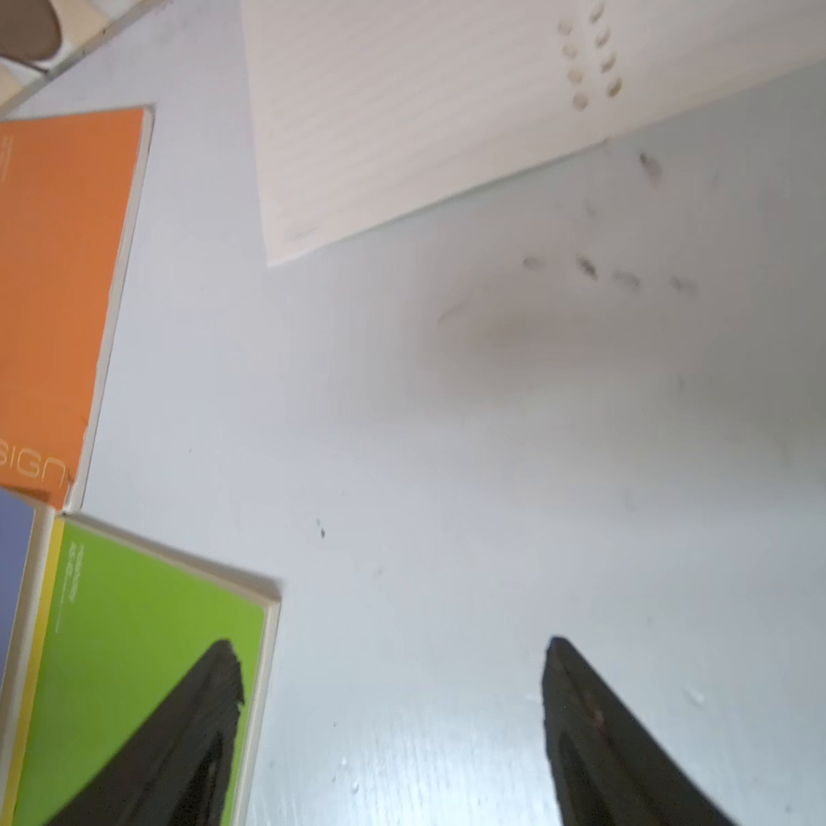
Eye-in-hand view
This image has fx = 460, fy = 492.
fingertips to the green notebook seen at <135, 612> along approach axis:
100mm
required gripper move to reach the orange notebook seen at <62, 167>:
left by 195mm, up by 85mm, forward by 252mm
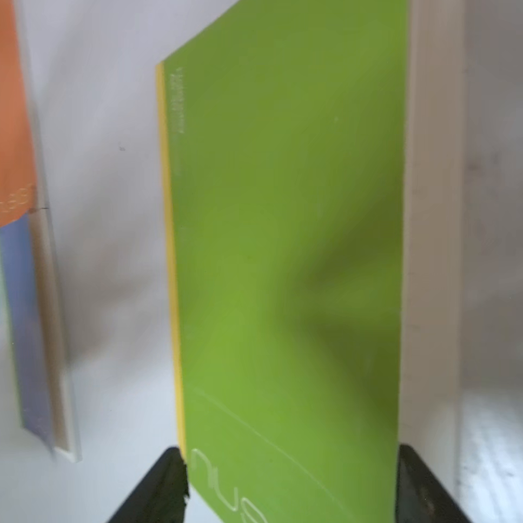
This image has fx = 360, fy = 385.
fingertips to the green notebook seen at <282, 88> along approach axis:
86mm
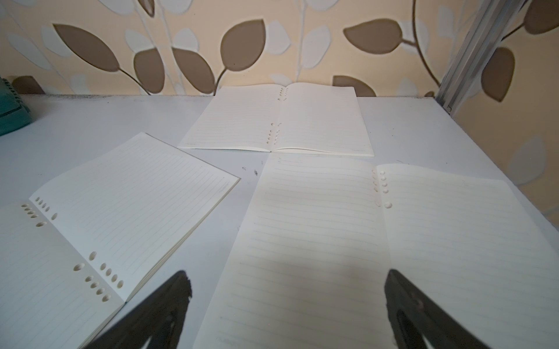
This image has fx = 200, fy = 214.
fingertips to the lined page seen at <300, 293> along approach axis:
43mm
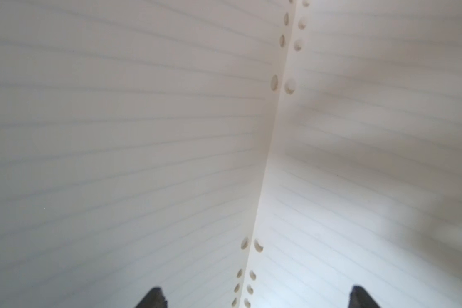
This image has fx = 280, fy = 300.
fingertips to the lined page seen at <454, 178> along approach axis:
21mm
